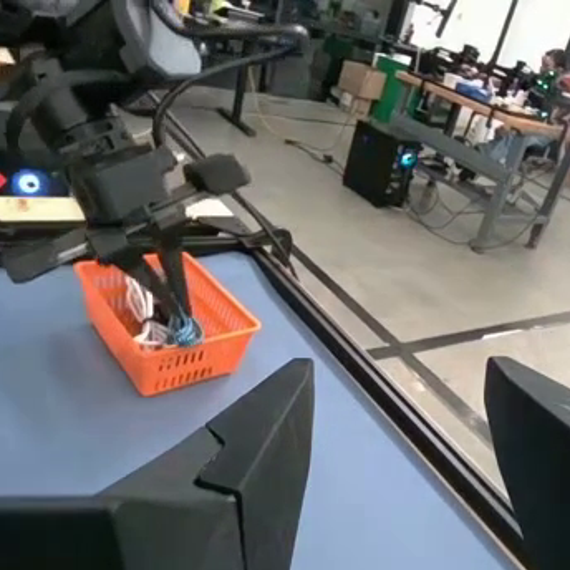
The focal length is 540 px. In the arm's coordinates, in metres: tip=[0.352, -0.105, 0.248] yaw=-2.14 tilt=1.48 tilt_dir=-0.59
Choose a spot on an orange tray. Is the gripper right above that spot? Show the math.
Orange tray: at (163, 370)
Spot straight below the gripper: below the picture
Error right in the picture ≈ -0.124 m
Error up in the picture ≈ 0.276 m
Picture right, in the arm's axes = (cos(yaw), sin(yaw)) = (cos(-2.14), sin(-2.14)) = (-0.539, -0.842)
Picture up, in the arm's axes = (-sin(yaw), cos(yaw)) = (0.842, -0.539)
Move = error right × picture right + error up × picture up = -0.124 × (-0.539, -0.842) + 0.276 × (0.842, -0.539) = (0.299, -0.044) m
Target = tip + move = (0.352, -0.105) + (0.299, -0.044) = (0.651, -0.149) m
Length of the move = √(0.299² + (-0.044)²) = 0.302 m
Lined up (within 0.02 m)? 0.302 ≥ 0.02, so no
